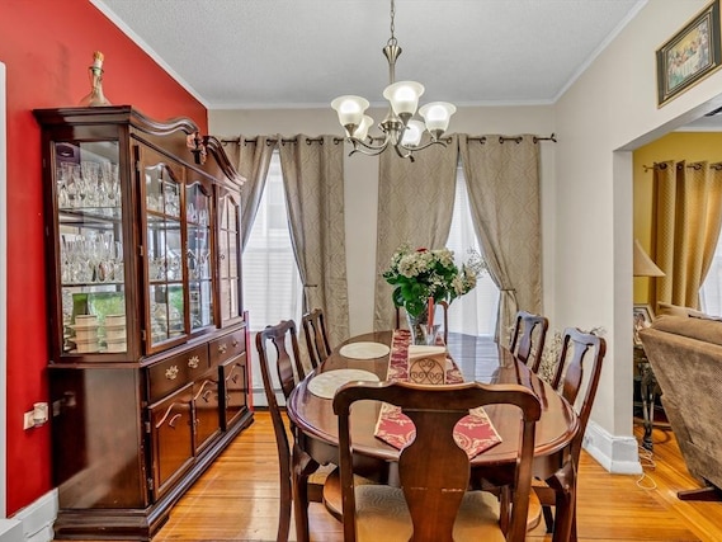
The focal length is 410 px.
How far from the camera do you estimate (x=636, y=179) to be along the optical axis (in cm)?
370

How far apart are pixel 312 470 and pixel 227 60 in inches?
110

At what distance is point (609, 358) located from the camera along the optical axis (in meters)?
2.60

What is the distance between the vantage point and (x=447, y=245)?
145 inches

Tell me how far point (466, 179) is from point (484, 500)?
275 centimetres

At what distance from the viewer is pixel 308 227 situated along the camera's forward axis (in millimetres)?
3645

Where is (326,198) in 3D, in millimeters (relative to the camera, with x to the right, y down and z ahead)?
(-299, -646, 3634)

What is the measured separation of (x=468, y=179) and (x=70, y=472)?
3.35 metres

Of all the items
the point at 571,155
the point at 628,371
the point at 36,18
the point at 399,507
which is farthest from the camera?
the point at 571,155

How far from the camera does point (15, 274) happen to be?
1861 millimetres

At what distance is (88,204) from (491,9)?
2.45 m

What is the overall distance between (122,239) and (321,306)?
6.14ft

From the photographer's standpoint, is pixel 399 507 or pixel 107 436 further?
pixel 107 436

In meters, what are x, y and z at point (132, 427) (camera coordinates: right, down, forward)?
(-1.10, 0.75, 2.00)

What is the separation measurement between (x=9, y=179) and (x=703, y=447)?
3704 mm

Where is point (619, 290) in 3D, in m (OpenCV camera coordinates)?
(1.68, 0.12, 2.55)

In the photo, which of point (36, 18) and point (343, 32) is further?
point (343, 32)

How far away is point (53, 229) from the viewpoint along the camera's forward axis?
2008 mm

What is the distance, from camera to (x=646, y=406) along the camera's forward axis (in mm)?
2880

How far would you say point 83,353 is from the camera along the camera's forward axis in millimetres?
2021

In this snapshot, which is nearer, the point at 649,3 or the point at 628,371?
the point at 649,3

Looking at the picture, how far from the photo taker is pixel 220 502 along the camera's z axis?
2.32 m

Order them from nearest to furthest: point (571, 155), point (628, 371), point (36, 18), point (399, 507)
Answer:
point (399, 507) < point (36, 18) < point (628, 371) < point (571, 155)
